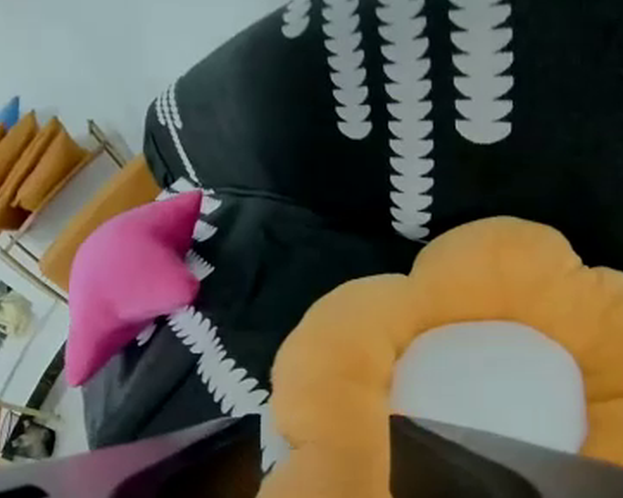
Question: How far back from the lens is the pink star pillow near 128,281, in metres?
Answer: 0.311 m.

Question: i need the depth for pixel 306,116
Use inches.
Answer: Pixel 306,116 sits about 12.7 in away.

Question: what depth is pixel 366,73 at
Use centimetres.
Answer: 23.8 cm, roughly.

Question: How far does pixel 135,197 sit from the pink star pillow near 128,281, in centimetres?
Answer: About 67.4 cm, straight-line.

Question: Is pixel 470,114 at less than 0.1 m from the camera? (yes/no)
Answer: no

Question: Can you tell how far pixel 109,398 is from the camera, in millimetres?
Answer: It's about 300 mm away.

